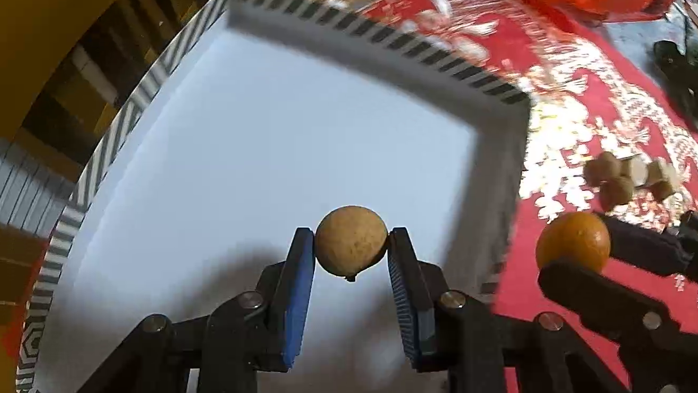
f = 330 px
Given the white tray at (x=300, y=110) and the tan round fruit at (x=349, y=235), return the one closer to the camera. tan round fruit
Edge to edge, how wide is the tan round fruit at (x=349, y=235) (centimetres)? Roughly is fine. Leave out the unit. 3
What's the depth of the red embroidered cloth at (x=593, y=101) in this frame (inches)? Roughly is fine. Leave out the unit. 10
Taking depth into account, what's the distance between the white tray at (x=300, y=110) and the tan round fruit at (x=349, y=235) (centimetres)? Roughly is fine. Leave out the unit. 11
